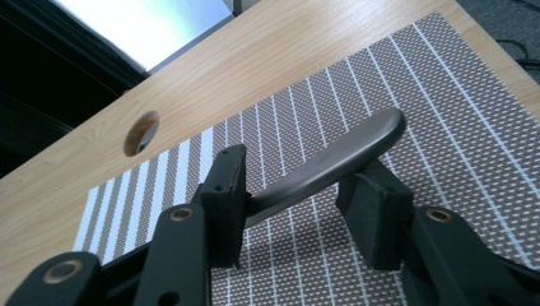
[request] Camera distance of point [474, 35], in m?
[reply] 0.123 m
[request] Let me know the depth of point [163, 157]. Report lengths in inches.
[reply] 8.3 in
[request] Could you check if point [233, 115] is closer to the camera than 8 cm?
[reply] nope
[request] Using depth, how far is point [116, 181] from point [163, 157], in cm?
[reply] 5.7 cm
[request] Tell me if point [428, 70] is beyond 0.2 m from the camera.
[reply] nope
